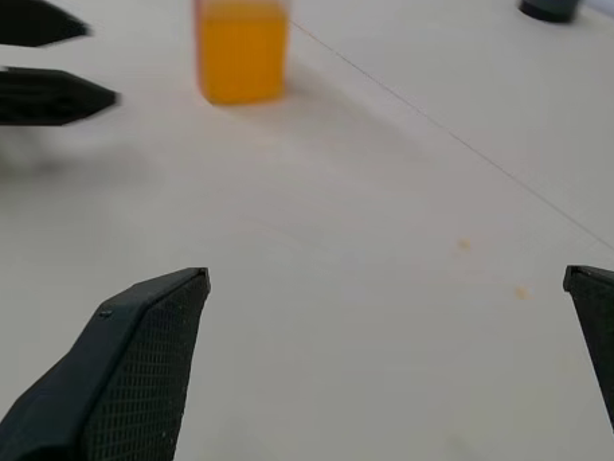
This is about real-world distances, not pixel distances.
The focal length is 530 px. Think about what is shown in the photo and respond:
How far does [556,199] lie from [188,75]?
26.6 centimetres

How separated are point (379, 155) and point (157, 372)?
27.9 cm

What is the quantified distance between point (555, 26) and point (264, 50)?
0.39m

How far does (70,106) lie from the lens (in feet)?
0.92

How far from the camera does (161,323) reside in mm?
80

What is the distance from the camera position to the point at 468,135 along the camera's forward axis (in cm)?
37.6

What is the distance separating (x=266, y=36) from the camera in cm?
34.6

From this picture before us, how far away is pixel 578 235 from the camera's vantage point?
12.04 inches

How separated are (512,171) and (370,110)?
109 millimetres

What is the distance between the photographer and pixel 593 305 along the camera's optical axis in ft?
0.30

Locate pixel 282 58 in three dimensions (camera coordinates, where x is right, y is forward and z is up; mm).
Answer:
(-17, 361, 117)

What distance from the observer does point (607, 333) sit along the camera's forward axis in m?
0.09

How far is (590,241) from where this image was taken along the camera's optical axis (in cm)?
30.4

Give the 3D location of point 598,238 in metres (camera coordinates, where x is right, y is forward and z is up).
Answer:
(0.176, 0.308, -0.005)

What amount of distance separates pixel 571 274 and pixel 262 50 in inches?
11.54

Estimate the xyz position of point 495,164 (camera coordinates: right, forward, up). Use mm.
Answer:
(127, 351, 45)

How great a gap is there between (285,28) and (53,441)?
1.092 ft

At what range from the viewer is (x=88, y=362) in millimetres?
66
